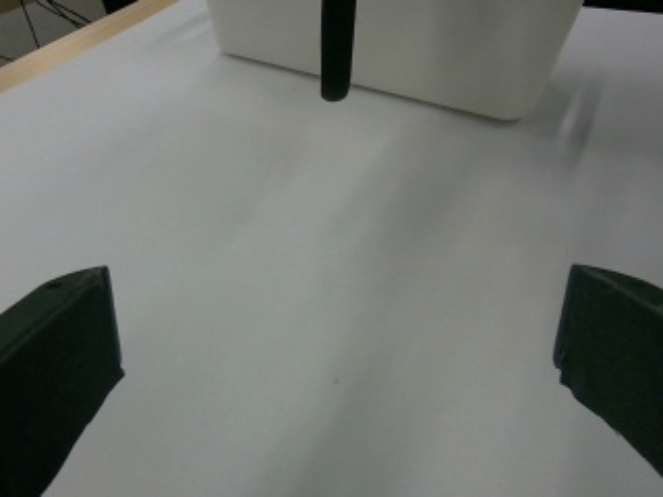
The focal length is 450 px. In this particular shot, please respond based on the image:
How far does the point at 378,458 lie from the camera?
0.557 ft

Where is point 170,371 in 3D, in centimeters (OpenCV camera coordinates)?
(-7.0, 5.3, 19.0)

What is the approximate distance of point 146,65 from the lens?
1.260 ft

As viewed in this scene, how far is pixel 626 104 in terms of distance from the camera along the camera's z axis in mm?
338

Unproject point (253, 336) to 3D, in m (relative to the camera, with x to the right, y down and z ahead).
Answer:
(-0.036, 0.040, 0.204)

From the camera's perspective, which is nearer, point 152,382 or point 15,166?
point 152,382

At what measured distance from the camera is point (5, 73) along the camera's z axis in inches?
15.91

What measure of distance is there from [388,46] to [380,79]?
0.026 m

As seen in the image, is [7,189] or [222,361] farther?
[7,189]

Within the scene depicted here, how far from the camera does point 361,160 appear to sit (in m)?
0.293

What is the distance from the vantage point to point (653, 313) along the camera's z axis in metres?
0.075

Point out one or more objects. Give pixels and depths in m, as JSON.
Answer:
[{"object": "tray", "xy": [400, 52], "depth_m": 0.311}]

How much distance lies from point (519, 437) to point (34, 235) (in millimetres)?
262

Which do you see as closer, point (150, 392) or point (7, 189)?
point (150, 392)

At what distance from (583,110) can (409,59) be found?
13.2 cm

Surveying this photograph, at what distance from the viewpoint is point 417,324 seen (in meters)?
0.210

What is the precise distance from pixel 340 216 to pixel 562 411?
0.461 ft

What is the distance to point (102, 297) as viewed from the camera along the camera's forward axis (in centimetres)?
8.1
